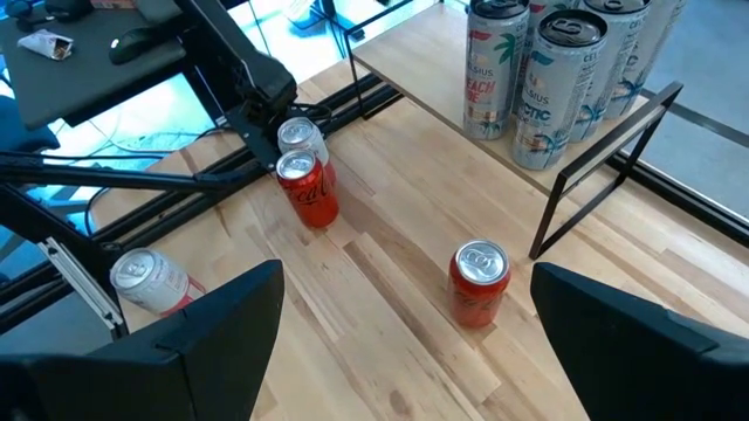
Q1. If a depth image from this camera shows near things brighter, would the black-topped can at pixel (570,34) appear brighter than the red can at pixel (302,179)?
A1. yes

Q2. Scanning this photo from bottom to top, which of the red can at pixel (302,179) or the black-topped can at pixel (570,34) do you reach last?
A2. the black-topped can

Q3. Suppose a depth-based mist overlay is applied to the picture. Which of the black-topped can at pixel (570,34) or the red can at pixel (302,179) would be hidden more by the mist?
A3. the red can

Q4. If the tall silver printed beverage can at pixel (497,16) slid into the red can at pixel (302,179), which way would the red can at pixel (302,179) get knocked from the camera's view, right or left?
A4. left

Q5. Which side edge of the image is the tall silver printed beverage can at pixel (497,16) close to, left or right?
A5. right

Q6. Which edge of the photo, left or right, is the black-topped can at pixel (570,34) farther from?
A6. left

